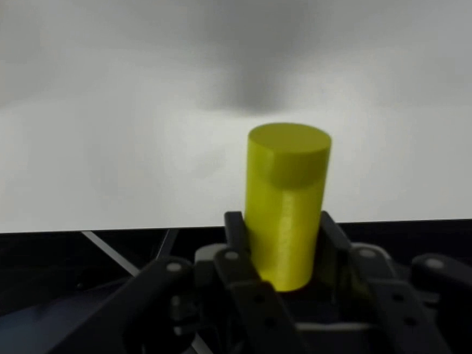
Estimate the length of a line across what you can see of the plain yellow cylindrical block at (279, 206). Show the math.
Real size ≈ 2.6 cm
Opposite edges: (245, 205), (320, 209)
Size in the image = sqrt((320 - 245)^2 + (209 - 205)^2) = 75 px
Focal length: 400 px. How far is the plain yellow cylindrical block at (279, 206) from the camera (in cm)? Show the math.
Depth = focal length * real size / size in the image = 400 * 2.6 / 75 = 13.9 cm
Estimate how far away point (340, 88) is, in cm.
21.1
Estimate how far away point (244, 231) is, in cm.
14.8
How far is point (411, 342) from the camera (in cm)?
8.0
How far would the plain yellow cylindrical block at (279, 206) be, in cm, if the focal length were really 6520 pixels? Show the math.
Depth = focal length * real size / size in the image = 6520 * 2.6 / 75 = 226.0 cm
